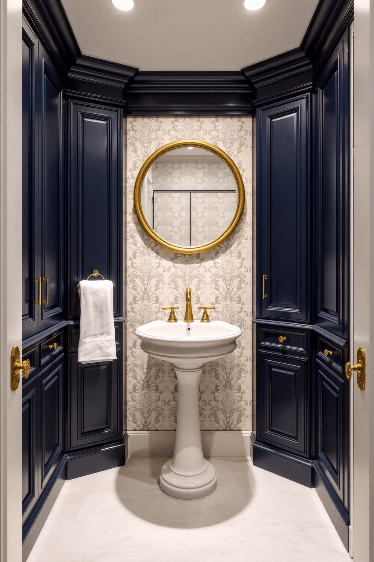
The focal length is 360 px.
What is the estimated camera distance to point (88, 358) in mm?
2045

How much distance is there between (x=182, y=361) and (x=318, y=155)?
1.35 meters

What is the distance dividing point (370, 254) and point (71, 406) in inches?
72.3

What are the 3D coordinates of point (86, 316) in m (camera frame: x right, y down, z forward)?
(-0.58, 0.21, 2.06)

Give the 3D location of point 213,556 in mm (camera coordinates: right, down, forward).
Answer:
(113, 1171, 1521)

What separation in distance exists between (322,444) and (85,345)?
141cm

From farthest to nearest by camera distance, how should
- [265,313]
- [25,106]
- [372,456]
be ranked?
1. [265,313]
2. [25,106]
3. [372,456]

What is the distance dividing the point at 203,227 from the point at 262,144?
2.07 feet

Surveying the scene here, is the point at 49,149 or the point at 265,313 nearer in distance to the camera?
the point at 49,149

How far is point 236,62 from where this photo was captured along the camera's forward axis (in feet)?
7.00

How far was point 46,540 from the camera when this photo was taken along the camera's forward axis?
63.2 inches

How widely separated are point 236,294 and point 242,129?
1084mm

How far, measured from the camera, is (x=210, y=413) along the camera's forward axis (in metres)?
2.39

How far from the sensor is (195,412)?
6.66 feet

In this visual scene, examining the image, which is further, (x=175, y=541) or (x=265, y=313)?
(x=265, y=313)

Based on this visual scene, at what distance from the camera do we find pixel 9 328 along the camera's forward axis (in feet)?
2.83

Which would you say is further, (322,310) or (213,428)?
(213,428)

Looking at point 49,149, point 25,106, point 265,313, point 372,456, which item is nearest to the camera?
point 372,456

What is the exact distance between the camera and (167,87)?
2277 mm

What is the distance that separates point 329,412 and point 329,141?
53.8 inches

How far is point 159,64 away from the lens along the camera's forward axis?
7.05ft

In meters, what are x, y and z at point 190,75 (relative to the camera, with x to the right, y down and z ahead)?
(0.02, -1.29, 2.24)

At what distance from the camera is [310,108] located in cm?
203
